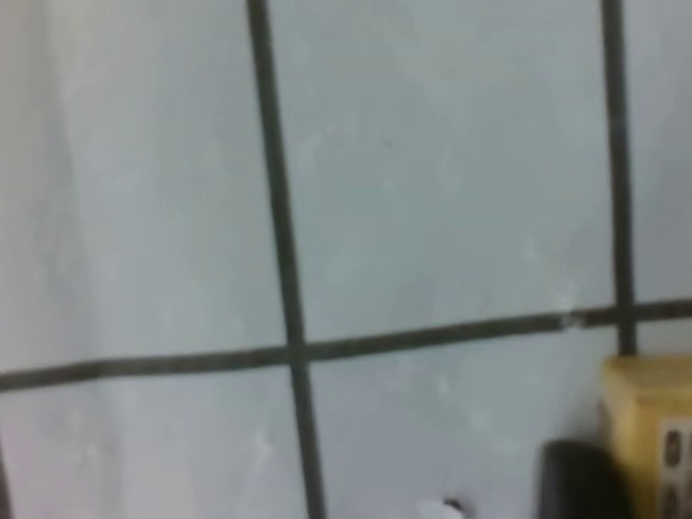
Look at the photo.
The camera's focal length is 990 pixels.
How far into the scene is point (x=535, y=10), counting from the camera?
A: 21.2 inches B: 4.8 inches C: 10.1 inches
B
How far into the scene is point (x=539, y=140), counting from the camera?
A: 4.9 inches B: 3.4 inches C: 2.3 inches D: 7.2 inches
A
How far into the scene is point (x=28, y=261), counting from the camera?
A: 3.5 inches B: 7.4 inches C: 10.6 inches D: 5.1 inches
D
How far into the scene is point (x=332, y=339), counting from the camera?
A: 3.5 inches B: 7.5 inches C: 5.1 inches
C
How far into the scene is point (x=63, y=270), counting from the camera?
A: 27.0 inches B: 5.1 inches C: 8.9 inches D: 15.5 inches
B
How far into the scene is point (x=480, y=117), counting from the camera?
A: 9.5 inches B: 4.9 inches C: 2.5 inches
B
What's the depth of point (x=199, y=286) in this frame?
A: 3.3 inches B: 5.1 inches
B
